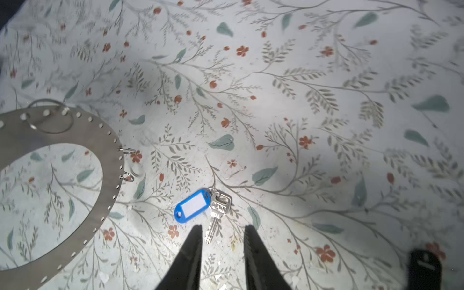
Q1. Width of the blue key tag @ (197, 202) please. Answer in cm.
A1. The blue key tag @ (197, 202): about 2.2 cm.

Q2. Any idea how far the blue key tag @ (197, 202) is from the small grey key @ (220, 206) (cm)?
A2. Close to 2.7 cm.

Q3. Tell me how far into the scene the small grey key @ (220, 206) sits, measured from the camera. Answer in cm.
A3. It's roughly 18.6 cm from the lens.

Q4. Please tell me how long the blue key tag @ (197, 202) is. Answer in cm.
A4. 4.9 cm, roughly.

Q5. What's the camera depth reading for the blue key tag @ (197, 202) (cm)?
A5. The blue key tag @ (197, 202) sits about 19.0 cm away.

